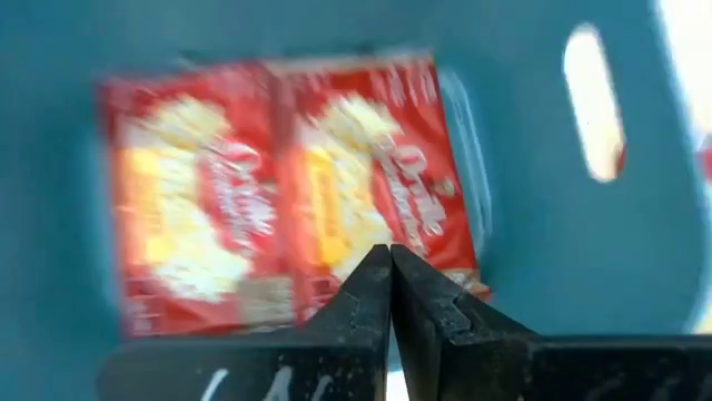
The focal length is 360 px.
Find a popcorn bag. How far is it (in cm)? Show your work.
Position in the image: (208, 284)
Edges: (115, 210), (278, 193)
Span in the image = sqrt((278 - 115)**2 + (210 - 193)**2) = 164 px
Real span ~ 8.7 cm
Depth = focal length * real span / span in the image = 360 * 8.7 / 164 = 19.1 cm
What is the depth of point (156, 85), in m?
0.197
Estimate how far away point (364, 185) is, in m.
0.199
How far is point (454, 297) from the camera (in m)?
0.071
